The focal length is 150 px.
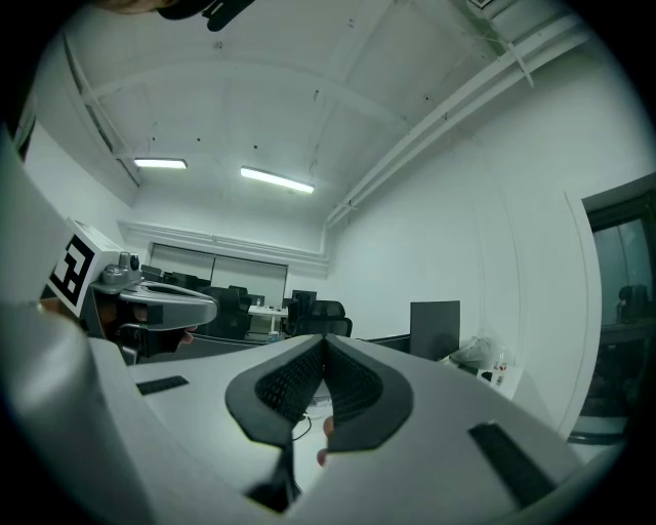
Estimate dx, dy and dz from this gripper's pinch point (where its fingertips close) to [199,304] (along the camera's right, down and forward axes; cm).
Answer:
(-12.1, -0.9, 1.7)

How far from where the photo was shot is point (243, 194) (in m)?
3.273

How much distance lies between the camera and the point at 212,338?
48.4 cm

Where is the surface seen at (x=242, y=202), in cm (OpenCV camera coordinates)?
(-211.8, -140.9, 338.0)

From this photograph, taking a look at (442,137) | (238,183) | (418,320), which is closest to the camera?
(418,320)

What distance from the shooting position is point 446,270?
128.2 cm

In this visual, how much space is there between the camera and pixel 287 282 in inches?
146.29

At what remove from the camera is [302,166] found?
255.2cm

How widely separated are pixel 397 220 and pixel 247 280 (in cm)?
340.5

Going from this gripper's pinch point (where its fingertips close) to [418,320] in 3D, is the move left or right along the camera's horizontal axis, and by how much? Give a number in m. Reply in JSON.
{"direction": "right", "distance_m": 0.464}

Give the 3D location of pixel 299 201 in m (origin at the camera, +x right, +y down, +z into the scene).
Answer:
(-0.691, -1.387, 3.503)

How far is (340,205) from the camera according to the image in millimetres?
2806

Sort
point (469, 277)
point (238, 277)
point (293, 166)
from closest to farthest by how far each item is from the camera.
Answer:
1. point (469, 277)
2. point (293, 166)
3. point (238, 277)

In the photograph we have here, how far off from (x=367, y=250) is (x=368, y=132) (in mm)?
1846

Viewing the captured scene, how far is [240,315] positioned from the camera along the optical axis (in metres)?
1.154

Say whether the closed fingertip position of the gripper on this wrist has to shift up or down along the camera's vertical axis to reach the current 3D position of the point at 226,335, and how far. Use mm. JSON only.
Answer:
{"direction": "down", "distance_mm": 572}

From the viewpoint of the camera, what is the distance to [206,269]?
3.138 metres

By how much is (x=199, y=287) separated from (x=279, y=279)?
1.839 m

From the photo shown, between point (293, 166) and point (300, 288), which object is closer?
point (293, 166)

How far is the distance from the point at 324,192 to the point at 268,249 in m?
1.738

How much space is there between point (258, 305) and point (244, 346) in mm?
3071

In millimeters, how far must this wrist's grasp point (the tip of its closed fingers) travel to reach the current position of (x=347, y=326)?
1460

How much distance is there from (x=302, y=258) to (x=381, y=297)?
2.251m

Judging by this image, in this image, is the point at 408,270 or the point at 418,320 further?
the point at 408,270

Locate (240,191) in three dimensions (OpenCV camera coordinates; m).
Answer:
(-2.081, -1.617, 3.177)

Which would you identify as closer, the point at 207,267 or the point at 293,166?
the point at 293,166

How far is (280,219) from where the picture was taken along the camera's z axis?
3657 millimetres
